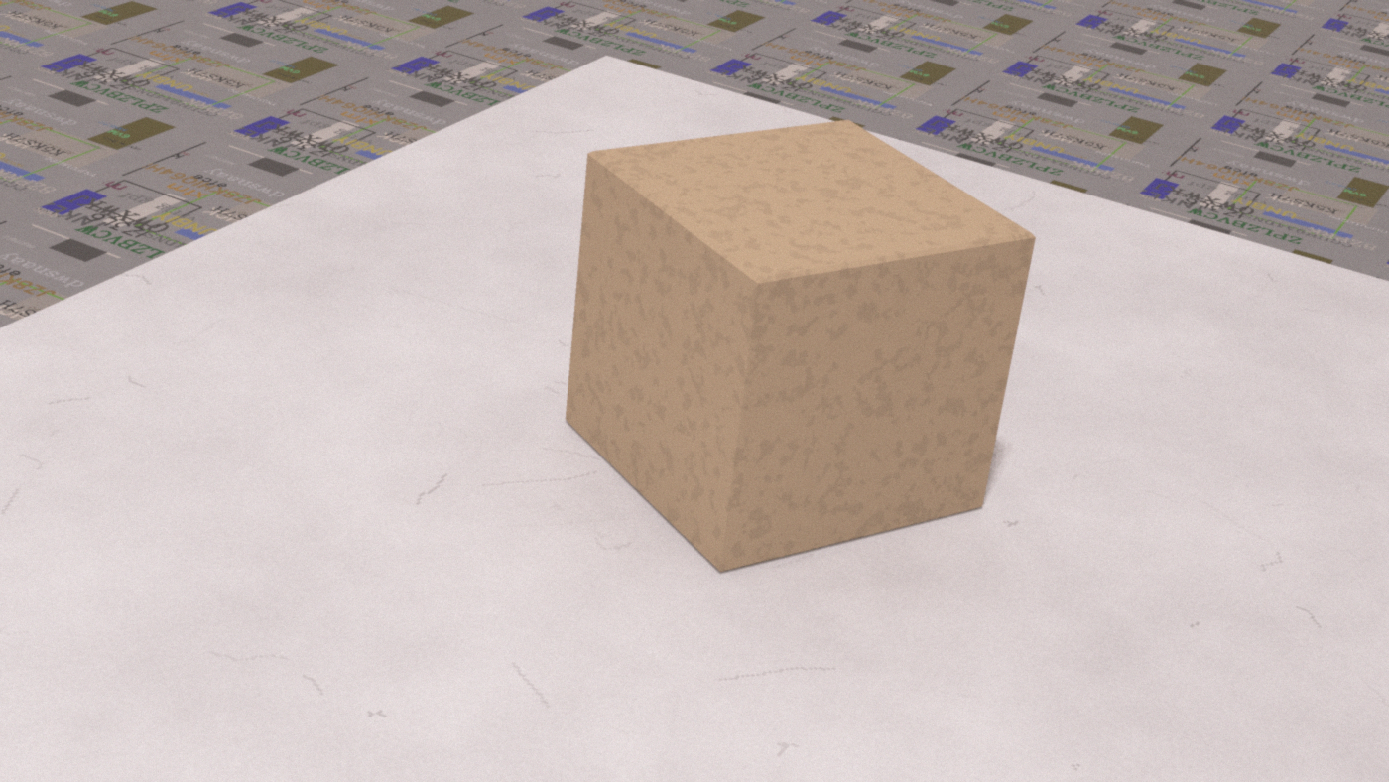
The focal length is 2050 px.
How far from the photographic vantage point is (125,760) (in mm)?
328

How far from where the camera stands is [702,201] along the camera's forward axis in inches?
15.49

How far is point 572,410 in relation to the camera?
0.436 metres

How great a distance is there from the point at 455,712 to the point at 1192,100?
115.91 inches

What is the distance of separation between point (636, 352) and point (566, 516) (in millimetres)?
35

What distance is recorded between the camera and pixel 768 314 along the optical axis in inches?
14.55

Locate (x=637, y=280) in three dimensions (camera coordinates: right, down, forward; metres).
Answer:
(-0.011, -0.022, 0.403)

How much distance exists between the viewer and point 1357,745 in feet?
1.202

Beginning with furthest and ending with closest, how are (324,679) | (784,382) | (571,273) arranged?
(571,273) > (784,382) > (324,679)

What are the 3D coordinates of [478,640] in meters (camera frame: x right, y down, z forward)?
(-0.039, 0.045, 0.367)

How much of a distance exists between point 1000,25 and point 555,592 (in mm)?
3109

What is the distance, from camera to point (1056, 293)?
0.527m

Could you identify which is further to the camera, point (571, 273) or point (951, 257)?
point (571, 273)

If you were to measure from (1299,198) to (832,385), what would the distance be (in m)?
2.567

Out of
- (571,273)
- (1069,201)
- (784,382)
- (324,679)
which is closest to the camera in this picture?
(324,679)

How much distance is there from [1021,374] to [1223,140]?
2627mm

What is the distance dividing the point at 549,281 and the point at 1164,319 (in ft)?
0.513

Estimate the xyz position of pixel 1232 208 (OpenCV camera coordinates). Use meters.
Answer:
(0.724, -0.245, 2.751)

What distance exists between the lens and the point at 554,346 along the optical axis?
47.2cm

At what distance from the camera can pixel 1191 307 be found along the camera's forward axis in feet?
1.734

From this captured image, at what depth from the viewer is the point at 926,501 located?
1.364 ft

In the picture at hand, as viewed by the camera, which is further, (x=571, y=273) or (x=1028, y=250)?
(x=571, y=273)

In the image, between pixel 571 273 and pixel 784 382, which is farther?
pixel 571 273
